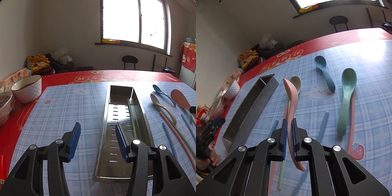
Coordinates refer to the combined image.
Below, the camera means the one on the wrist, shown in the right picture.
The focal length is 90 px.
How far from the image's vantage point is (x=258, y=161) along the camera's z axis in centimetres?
5.2

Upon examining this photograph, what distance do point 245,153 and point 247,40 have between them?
5.136 feet

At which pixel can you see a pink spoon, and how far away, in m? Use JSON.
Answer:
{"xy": [292, 96], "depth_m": 0.132}

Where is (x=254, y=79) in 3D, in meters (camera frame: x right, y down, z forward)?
(-0.221, -0.106, 0.494)

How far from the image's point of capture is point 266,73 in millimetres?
454

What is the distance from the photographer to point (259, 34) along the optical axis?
1.062m

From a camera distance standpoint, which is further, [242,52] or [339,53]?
[242,52]

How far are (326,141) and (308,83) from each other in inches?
6.33

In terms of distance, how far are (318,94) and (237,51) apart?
124.3 centimetres

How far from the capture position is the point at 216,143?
308mm

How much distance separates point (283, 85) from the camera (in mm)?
305

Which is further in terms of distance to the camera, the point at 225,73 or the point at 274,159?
the point at 225,73

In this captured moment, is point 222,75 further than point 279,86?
Yes

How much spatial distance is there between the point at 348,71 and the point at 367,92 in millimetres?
62

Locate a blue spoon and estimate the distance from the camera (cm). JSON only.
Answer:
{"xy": [324, 71], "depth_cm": 22.1}

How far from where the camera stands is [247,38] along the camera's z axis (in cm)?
110.4

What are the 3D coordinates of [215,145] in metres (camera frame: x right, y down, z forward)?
(-0.404, 0.246, 0.302)

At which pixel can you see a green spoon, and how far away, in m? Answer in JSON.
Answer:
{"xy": [346, 96], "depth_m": 0.151}

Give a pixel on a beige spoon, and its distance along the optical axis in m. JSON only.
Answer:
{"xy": [296, 83], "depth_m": 0.253}

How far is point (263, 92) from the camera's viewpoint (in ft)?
0.889

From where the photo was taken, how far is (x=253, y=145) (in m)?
0.205
